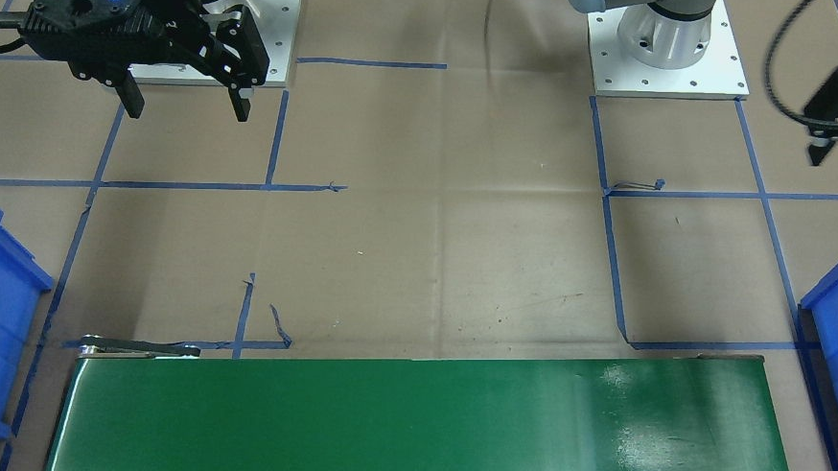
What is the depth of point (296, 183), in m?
0.969
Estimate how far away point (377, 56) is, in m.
1.101
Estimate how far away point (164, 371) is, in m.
0.746
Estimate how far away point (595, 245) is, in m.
0.940
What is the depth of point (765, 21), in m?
1.195
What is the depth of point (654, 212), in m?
0.977
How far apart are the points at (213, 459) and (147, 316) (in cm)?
25.2
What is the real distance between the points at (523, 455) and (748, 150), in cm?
61.2
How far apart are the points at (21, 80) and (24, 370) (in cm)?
49.6
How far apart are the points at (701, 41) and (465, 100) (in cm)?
40.1
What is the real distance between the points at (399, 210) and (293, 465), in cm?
38.3
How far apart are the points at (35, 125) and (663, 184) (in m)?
0.939
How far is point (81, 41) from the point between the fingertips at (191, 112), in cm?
17.5
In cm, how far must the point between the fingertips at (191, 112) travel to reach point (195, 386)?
32.1
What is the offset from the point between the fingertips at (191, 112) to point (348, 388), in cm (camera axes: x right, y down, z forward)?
10.4, 27.8, 16.2
